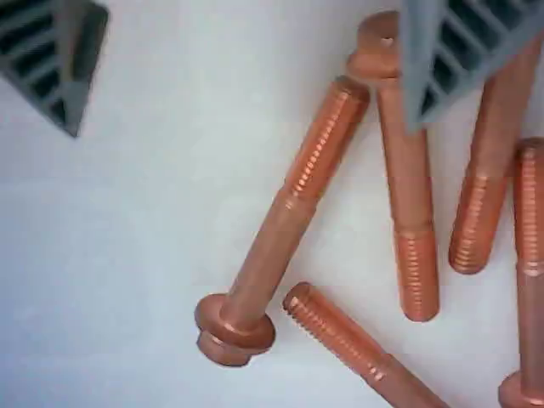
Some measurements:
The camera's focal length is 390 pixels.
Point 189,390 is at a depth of 5.7 inches.
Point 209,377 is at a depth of 5.7 inches.
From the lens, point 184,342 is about 5.8 inches away.
